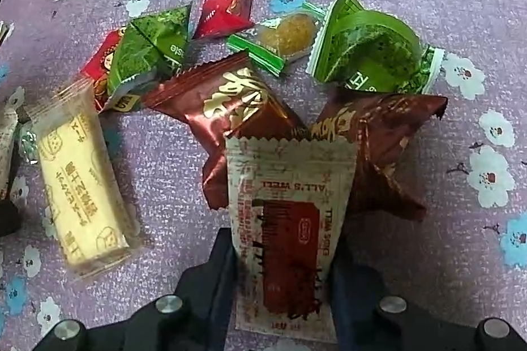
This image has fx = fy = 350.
**Edge to edge, how wide is the small pale wrapper at (x=289, y=188) (mm)? A rough figure will do.**
30 mm

**How far away does the small pale wrapper at (x=289, y=188) sit from the point where this was shot (mm)? A rough figure will do.**
91 mm

